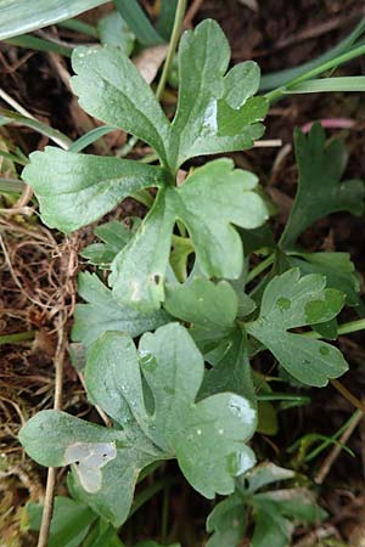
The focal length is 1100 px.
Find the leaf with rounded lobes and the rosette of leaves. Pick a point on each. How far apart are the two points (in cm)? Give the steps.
Leaf with rounded lobes: at (146, 430), depth ≈ 27.8 cm
Rosette of leaves: at (177, 141), depth ≈ 27.5 cm
Gap across the image ≈ 7.3 cm
Depth gap = 27.8 − 27.5 = 0.3 cm
Straight-line distance = √(gap across the image² + depth gap²) = √(7.3² + 0.3²) = 7.3 cm
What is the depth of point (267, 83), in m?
0.343
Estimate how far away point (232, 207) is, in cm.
25.6
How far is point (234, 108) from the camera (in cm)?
26.7
